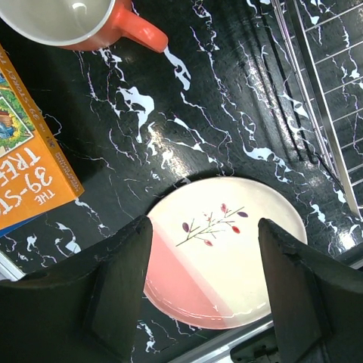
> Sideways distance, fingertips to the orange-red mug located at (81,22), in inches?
left: 4.7 inches
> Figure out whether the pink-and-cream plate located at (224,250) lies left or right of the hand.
right
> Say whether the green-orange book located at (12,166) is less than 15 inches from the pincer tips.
yes
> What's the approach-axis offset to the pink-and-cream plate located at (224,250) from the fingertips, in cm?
about 8.9 centimeters
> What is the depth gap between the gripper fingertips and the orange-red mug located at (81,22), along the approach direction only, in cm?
about 20.6 centimeters
